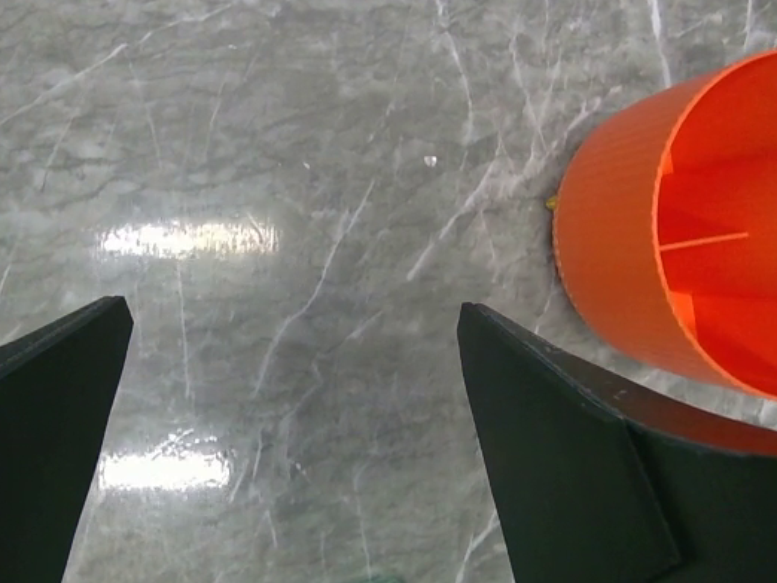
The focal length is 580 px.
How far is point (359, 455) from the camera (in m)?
0.310
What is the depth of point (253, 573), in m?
0.302
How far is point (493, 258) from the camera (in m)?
0.323
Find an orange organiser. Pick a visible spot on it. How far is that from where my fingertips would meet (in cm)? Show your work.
Where the fingertips would meet: at (291, 314), depth ≈ 14.9 cm
Orange organiser: at (689, 304), depth ≈ 30.6 cm
Ahead = object depth - fingertip depth = 30.6 - 14.9 = 15.7 cm
Right of the fingertips ≈ 20.5 cm
Down from the fingertips ≈ 1.4 cm
Total distance = √(ahead² + right² + down²) = √(15.7² + 20.5² + 1.4²) = 25.9 cm
